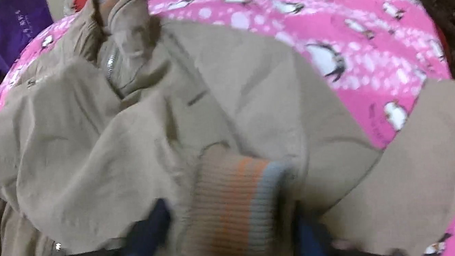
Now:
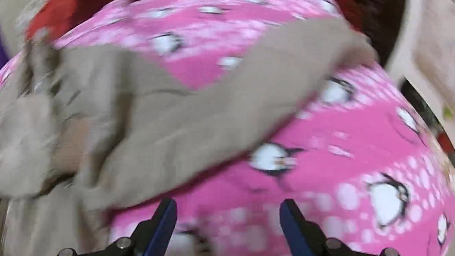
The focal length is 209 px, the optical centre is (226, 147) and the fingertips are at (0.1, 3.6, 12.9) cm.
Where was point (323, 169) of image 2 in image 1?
out of view
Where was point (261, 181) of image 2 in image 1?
out of view
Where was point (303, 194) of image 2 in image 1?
out of view
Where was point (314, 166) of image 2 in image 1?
[453, 251]
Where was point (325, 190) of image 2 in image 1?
out of view
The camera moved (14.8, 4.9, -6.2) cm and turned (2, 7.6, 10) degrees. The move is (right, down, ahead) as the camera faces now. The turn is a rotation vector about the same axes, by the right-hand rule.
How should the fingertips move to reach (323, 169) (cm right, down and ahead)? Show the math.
Match in image 1: out of view, so can't triangulate
Estimated depth: about 17.2 cm
Right of the camera: about 8.7 cm
Down from the camera: about 2.0 cm
Offset = (right, down, depth) - fingertips = (8.7, 2.0, 17.2) - (0.1, 3.6, 12.9) = (8.6, -1.6, 4.3) cm
Would closing now pinch that exact spot? no
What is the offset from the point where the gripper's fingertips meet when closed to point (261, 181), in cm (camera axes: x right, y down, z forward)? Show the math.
Match in image 1: out of view, so can't triangulate
Estimated depth: about 18.3 cm
Right of the camera = (x - centre x) * depth / focal length = (261 - 226) * 18.3 / 209 = 3.1 cm
Down from the camera = (y - centre y) * depth / focal length = (181 - 147) * 18.3 / 209 = 3.0 cm
Offset = (right, down, depth) - fingertips = (3.1, 3.0, 18.3) - (0.1, 3.6, 12.9) = (3.0, -0.6, 5.4) cm
Would closing now pinch that exact spot? no
